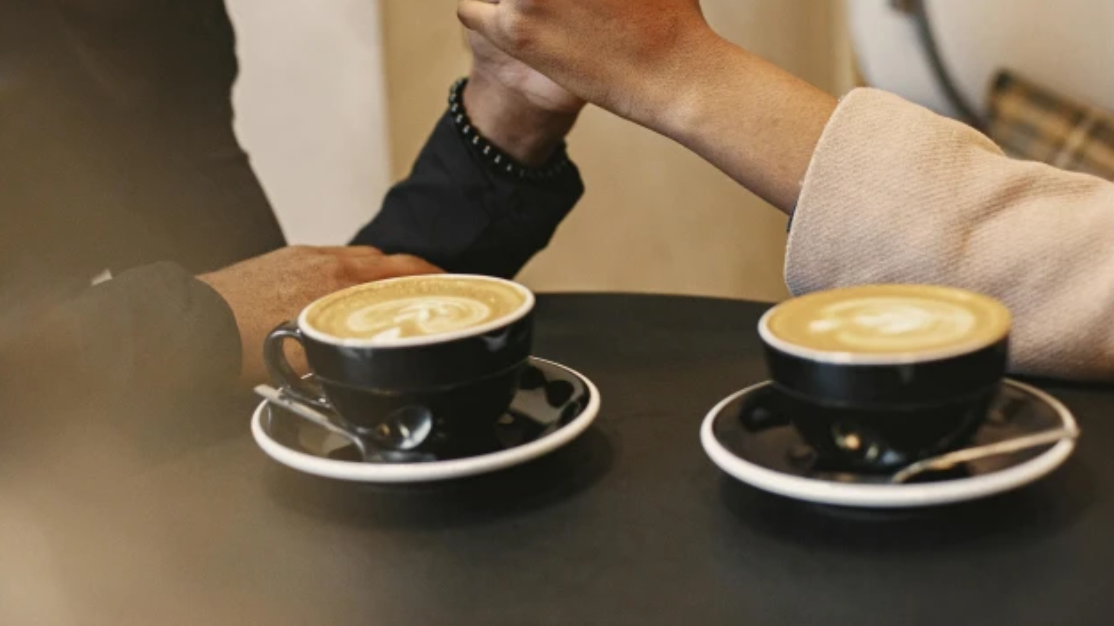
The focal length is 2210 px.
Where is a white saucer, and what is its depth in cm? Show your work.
Position in the image: (860, 493)
Opposite edges: (714, 461), (1070, 450)
Apparent size = sqrt((1070 - 714)**2 + (461 - 450)**2) = 356 px
True size ~ 13.2 cm
Distance from the camera = focal length * true size / apparent size = 2210 * 13.2 / 356 = 81.9 cm
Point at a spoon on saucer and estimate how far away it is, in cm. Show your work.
Position in the image: (981, 452)
Opposite edges: (890, 475), (1077, 429)
Apparent size = sqrt((1077 - 890)**2 + (475 - 429)**2) = 193 px
True size ~ 7.0 cm
Distance from the camera = focal length * true size / apparent size = 2210 * 7.0 / 193 = 80.2 cm
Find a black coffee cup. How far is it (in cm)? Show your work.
Position in the image: (415, 365)
Opposite edges: (269, 369), (525, 361)
Apparent size = sqrt((525 - 269)**2 + (369 - 361)**2) = 256 px
True size ~ 10.2 cm
Distance from the camera = focal length * true size / apparent size = 2210 * 10.2 / 256 = 88.1 cm
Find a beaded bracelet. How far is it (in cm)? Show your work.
Position in the image: (497, 153)
Opposite edges: (449, 109), (550, 178)
Apparent size = sqrt((550 - 449)**2 + (178 - 109)**2) = 122 px
True size ~ 6.9 cm
Distance from the camera = focal length * true size / apparent size = 2210 * 6.9 / 122 = 125.0 cm
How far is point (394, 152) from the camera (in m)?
1.612
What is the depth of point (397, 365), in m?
0.866
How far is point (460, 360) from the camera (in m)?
0.867
